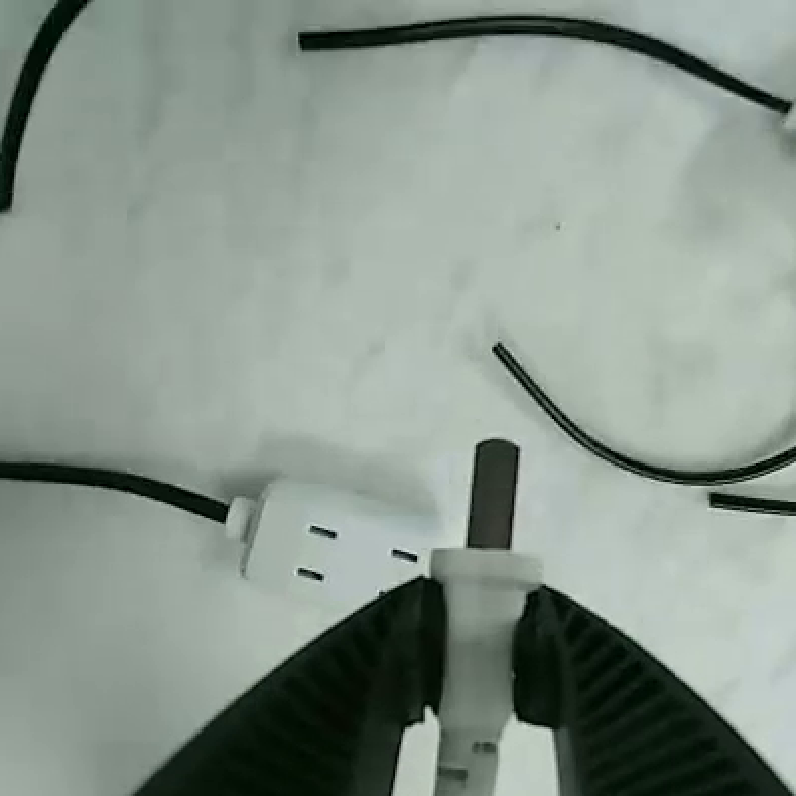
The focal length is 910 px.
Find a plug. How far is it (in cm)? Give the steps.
Position in the image: (323, 543)
Opposite edges: (317, 598), (341, 490)
Span in pixels = sqrt((341 - 317)**2 + (598 - 490)**2) = 111 px
Actual span ~ 3.1 cm
Distance from the camera = focal length * actual span / span in pixels = 910 * 3.1 / 111 = 25.4 cm
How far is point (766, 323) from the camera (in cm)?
26.1
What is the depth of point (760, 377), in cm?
26.4
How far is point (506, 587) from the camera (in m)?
0.14
